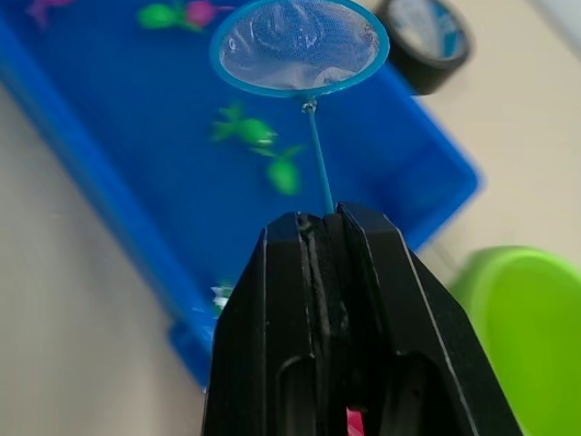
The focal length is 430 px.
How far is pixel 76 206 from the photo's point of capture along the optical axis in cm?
25.0

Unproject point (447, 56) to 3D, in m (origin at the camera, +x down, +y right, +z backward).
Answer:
(-0.150, 0.146, -0.394)

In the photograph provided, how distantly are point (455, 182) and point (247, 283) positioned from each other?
0.26m

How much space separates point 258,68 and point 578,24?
62.4 centimetres

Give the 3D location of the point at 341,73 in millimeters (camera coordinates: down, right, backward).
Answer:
(-63, 22, -186)

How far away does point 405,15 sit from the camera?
0.40 m

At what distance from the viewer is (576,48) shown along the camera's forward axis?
2.013ft

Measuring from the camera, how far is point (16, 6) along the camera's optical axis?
24.1 centimetres

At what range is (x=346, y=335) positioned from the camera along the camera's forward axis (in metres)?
0.07

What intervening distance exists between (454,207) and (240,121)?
0.499ft

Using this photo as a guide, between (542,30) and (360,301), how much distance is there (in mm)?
703

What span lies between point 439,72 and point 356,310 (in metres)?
0.36

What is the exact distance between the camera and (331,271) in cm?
7.3

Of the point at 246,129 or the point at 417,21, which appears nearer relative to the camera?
the point at 246,129

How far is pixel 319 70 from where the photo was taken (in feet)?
0.61

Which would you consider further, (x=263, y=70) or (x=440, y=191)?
(x=440, y=191)

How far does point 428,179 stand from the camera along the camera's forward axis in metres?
0.31

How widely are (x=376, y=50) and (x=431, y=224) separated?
11.9 cm

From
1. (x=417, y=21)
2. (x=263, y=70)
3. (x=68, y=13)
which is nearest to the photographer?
(x=263, y=70)

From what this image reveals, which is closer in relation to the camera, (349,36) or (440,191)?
(349,36)

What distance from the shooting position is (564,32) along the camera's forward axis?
0.61m

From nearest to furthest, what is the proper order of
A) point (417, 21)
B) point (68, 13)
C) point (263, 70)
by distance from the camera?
point (263, 70)
point (68, 13)
point (417, 21)

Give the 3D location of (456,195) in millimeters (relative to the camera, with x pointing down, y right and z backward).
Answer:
(-15, 110, -286)
